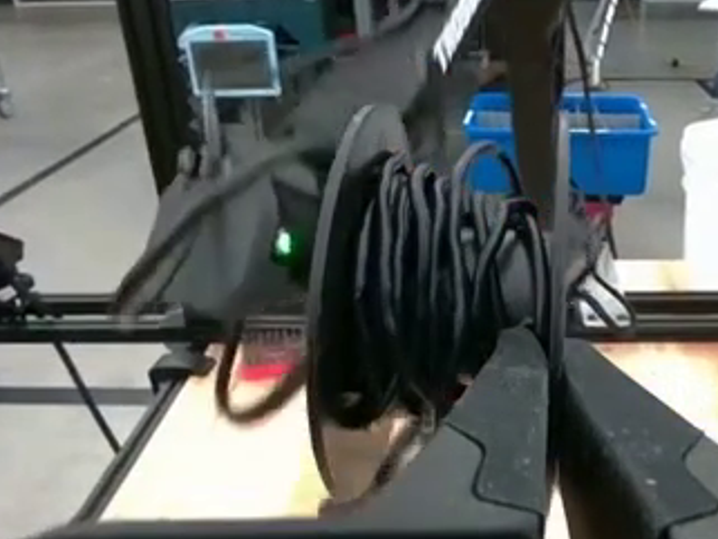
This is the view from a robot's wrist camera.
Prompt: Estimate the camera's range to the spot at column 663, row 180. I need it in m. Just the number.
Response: 2.83

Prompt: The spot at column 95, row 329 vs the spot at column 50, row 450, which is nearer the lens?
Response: spot at column 95, row 329

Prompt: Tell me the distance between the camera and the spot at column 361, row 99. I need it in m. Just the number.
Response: 0.40

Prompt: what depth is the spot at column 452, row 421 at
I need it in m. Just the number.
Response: 0.08

